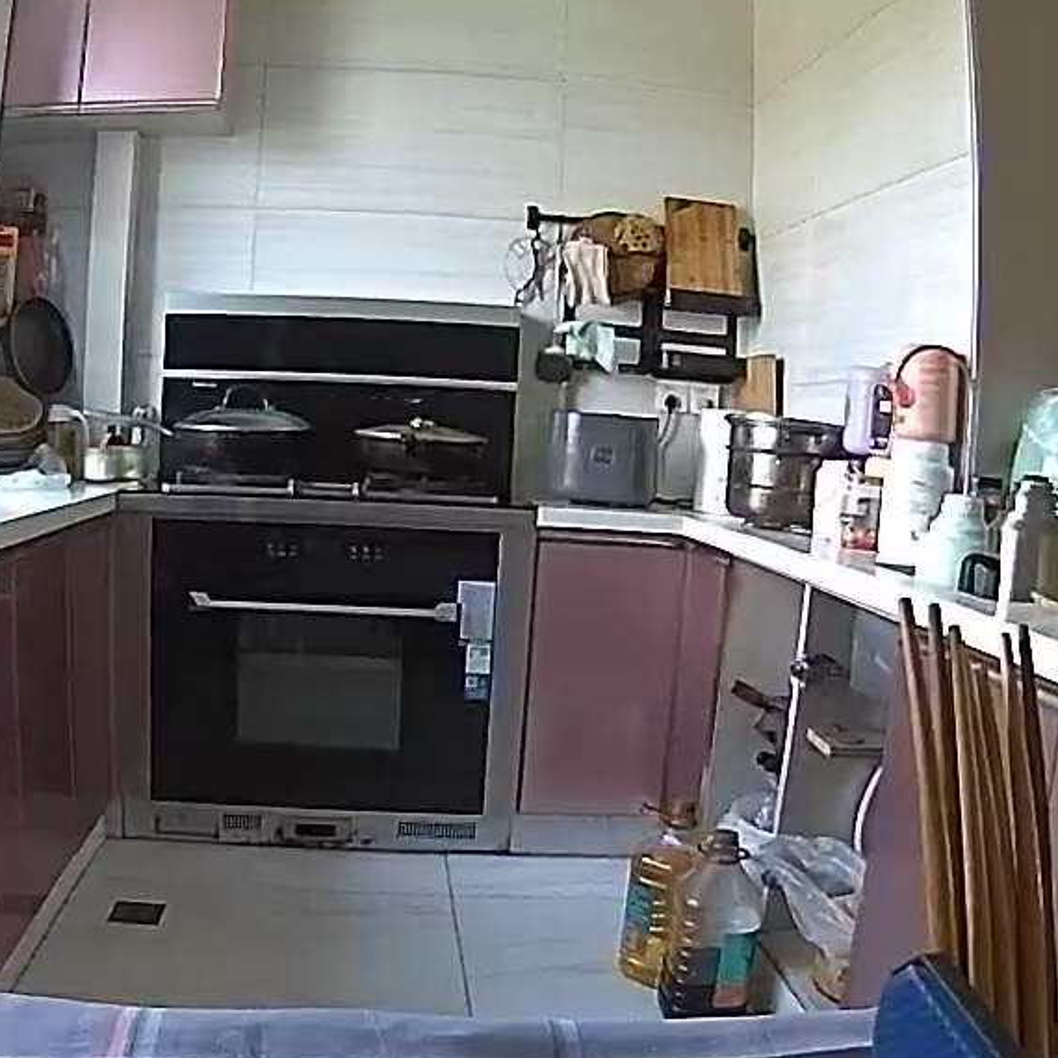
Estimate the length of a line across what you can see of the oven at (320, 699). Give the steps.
Physical size ≈ 76.5 cm
Edges: (315, 843), (327, 502)
Size in pixels = √((327 - 315)² + (843 - 502)²) = 341 px
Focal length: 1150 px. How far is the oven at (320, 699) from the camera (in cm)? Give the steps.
Distance = focal length × physical size / size in pixels = 1150 × 76.5 / 341 = 258.0 cm
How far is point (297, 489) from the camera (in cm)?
247.6
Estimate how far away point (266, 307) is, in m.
2.755
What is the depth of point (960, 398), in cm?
174.8
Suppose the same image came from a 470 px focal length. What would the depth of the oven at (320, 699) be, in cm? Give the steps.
Distance = focal length × physical size / size in pixels = 470 × 76.5 / 341 = 105.4 cm
